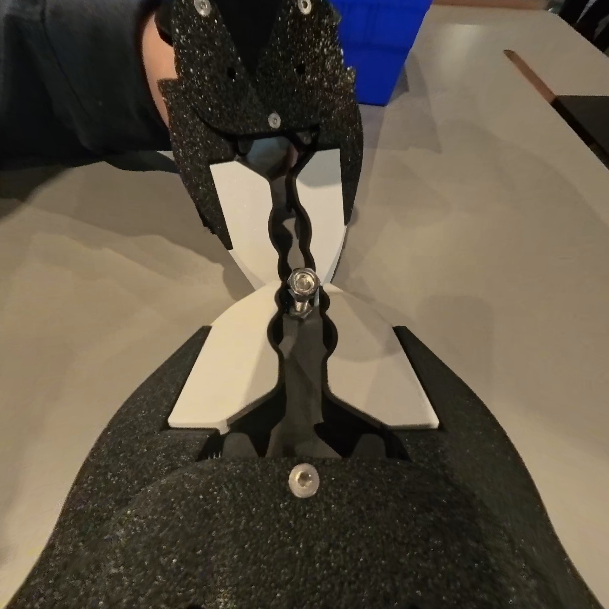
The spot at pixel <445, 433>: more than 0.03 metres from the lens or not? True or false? true
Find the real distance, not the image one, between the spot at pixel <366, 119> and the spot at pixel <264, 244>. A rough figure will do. roughly 0.24 metres
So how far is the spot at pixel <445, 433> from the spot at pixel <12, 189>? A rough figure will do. roughly 0.33 metres
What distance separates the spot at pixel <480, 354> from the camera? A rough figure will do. roughly 0.17 metres
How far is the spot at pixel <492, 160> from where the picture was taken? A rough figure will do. roughly 0.27 metres
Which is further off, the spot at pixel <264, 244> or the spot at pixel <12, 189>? the spot at pixel <12, 189>
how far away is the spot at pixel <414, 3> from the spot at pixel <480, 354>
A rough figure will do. roughly 0.29 metres
